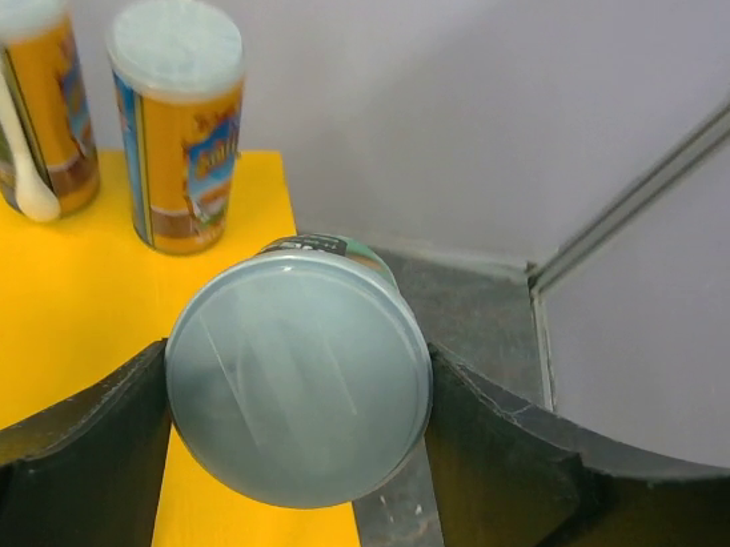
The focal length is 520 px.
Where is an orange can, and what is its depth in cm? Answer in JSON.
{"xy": [175, 48], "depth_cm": 24.0}
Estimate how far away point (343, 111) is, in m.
0.625
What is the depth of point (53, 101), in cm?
27.4
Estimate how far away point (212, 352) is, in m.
0.132
